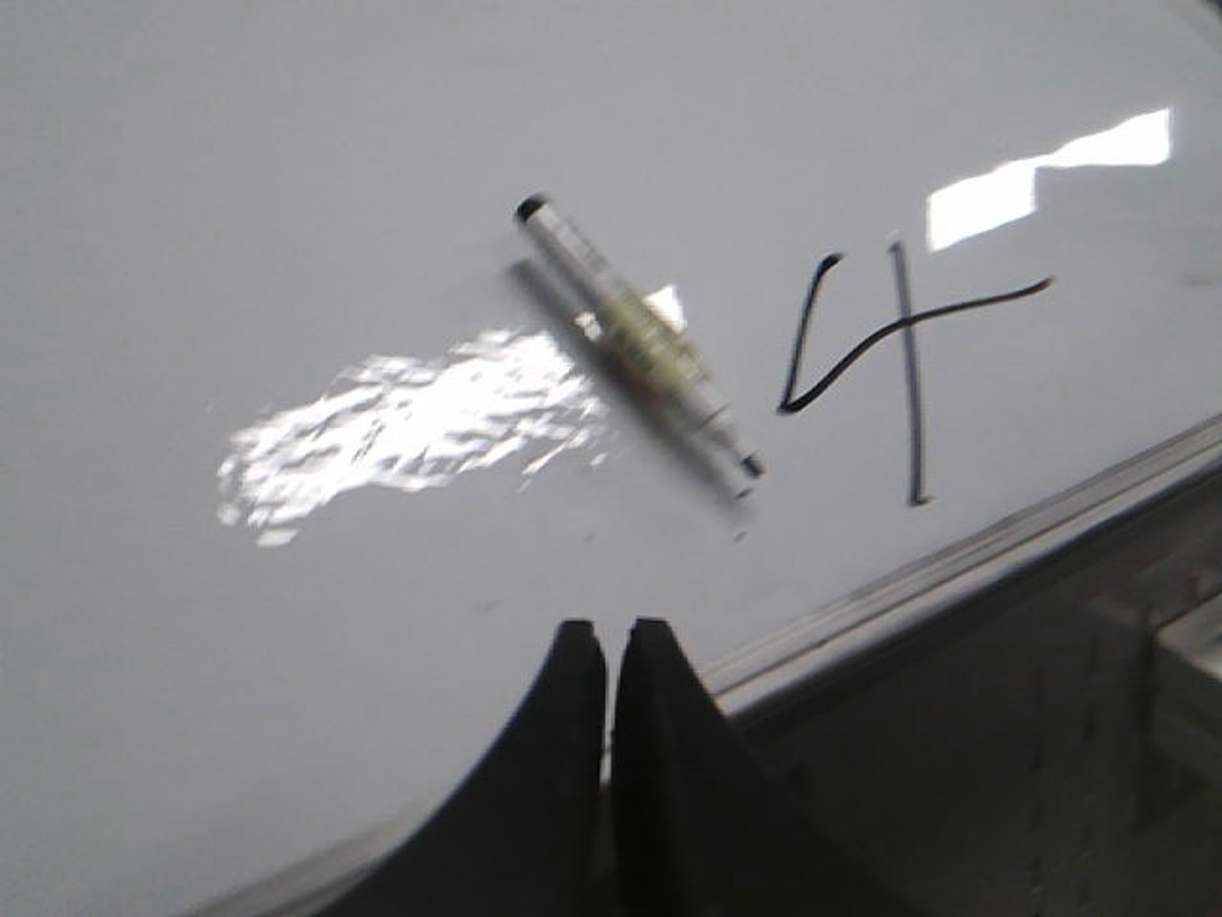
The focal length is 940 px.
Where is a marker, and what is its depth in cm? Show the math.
Pixel: (659, 358)
Edges: (515, 212), (763, 464)
Size in pixels = sqrt((763 - 515)**2 + (464 - 212)**2) = 354 px
Real size ~ 12.7 cm
Depth = focal length * real size / size in pixels = 940 * 12.7 / 354 = 33.7 cm
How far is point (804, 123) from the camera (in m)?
0.419
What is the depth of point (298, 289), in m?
0.321
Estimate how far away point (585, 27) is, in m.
0.411
